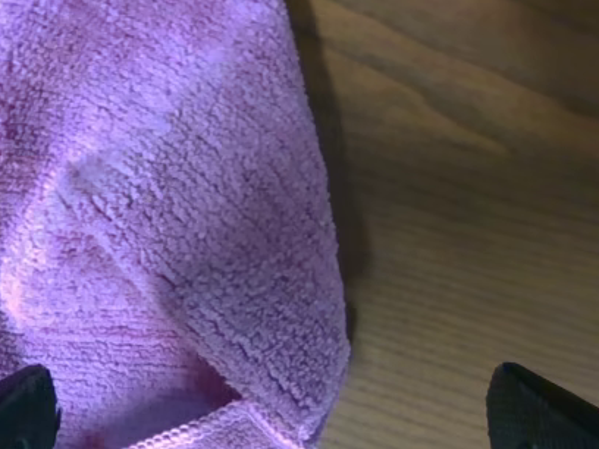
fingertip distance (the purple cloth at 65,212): 96 mm.
